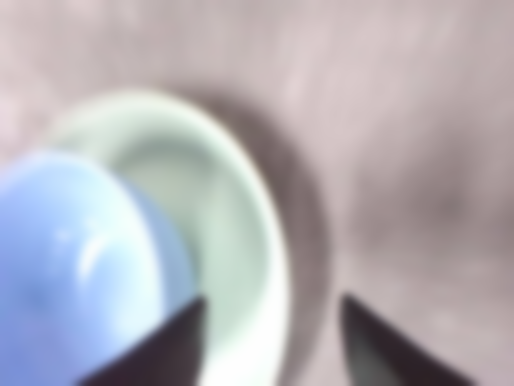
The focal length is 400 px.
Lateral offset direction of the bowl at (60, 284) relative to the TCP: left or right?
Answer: Left.
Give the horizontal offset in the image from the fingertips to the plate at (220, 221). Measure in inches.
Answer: Left by 1.1 inches.
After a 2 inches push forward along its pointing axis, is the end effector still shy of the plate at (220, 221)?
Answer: Yes.
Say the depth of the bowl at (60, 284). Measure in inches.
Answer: 9.2 inches.
